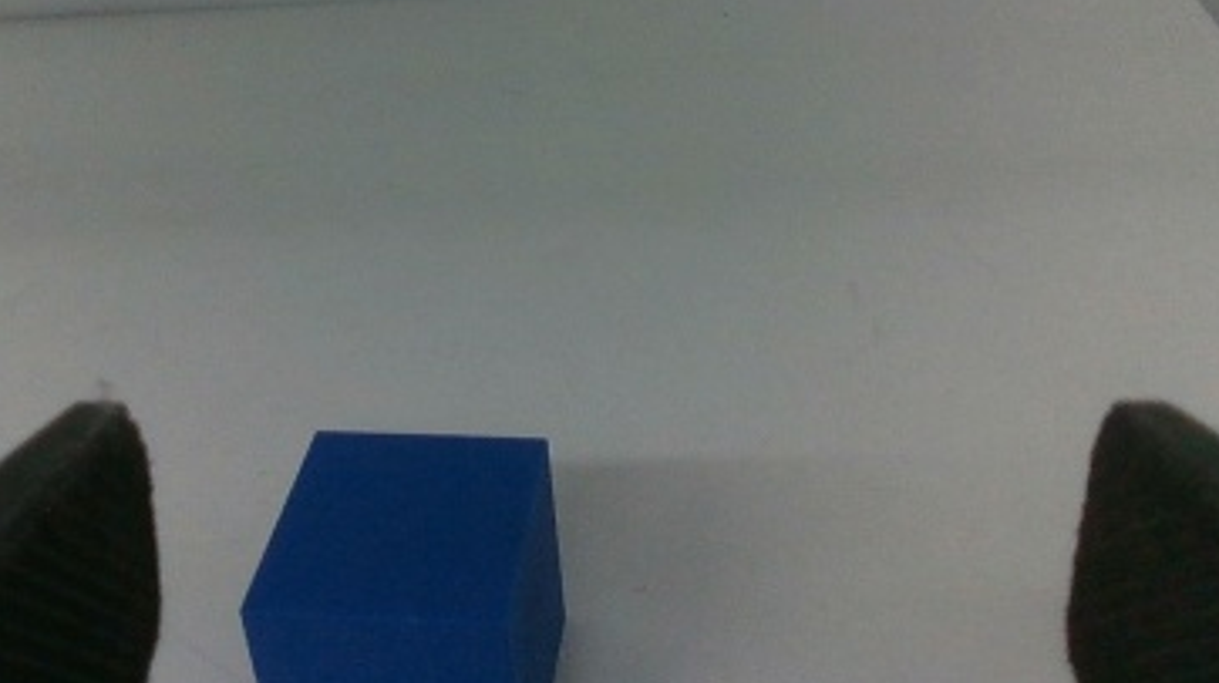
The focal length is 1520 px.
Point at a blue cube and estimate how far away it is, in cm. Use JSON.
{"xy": [409, 570], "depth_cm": 28.2}
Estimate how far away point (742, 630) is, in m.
0.325
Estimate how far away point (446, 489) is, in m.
0.301
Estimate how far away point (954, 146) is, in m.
0.496
